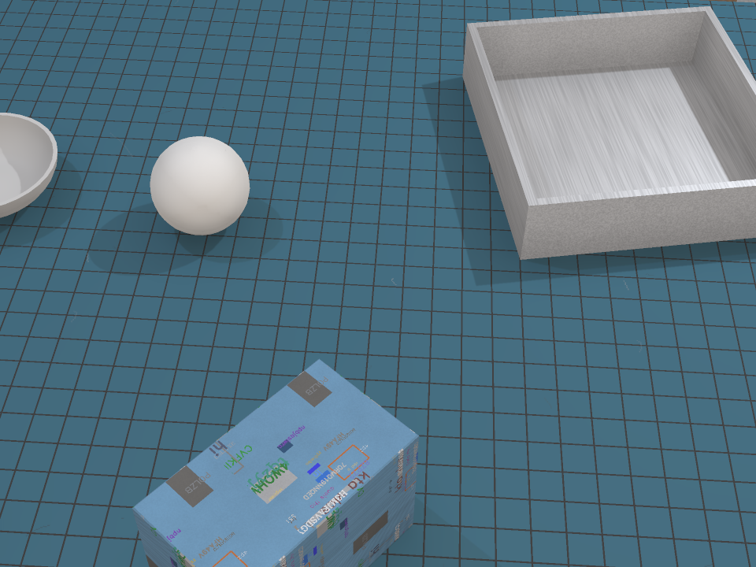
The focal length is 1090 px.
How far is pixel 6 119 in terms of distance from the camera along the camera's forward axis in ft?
2.604

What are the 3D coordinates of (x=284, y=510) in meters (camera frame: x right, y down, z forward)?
(-0.044, 0.106, 0.510)

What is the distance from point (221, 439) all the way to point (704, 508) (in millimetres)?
276

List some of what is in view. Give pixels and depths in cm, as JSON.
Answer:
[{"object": "bin", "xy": [616, 129], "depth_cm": 83.3}]

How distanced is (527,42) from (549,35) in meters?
0.018

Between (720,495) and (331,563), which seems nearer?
(331,563)

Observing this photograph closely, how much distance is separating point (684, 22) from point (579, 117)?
120mm

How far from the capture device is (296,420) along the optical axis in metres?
0.545

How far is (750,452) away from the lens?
2.098 ft

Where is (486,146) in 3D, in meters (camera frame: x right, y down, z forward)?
(0.081, -0.102, 0.816)

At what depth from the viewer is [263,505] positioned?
51.2cm

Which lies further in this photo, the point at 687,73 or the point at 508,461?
the point at 687,73

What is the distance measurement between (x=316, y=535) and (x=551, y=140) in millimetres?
418

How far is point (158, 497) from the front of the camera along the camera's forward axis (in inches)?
20.25

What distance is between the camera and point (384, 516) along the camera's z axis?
1.849 ft

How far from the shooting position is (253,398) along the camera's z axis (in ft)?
2.169

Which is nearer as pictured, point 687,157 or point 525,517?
point 525,517

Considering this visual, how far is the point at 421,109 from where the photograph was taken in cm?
85.1
